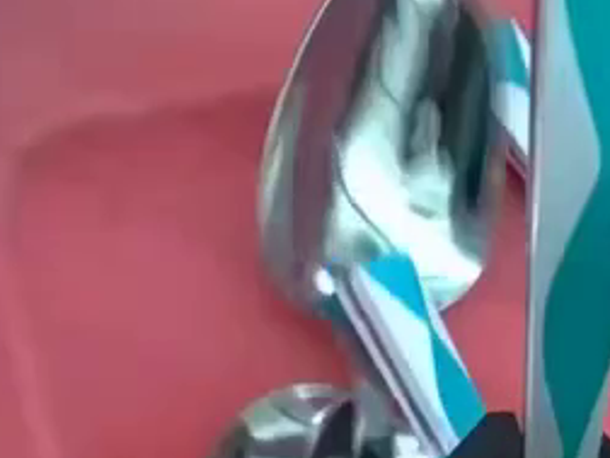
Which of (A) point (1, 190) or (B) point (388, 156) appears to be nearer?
(B) point (388, 156)

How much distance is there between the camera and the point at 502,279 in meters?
0.135

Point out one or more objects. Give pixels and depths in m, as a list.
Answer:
- striped teal-and-white spoon handle [601,141]: 0.048 m

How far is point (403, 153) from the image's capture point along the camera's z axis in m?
0.122

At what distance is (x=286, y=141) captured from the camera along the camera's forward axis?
12.3cm

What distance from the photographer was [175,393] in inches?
5.04

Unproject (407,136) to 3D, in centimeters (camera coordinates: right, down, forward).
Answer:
(1.6, -1.4, 12.1)

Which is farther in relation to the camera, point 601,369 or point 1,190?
point 1,190

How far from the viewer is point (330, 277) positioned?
12.1 centimetres

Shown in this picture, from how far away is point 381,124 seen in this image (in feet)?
0.387

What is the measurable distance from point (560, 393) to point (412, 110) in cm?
6.8

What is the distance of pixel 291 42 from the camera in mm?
149

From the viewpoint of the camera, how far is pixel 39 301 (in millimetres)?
134

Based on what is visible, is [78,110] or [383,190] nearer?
[383,190]

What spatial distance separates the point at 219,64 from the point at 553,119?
105 mm

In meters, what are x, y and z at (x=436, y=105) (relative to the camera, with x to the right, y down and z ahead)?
(0.021, -0.019, 0.121)

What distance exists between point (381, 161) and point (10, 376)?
0.067 meters

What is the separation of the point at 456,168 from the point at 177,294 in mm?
49
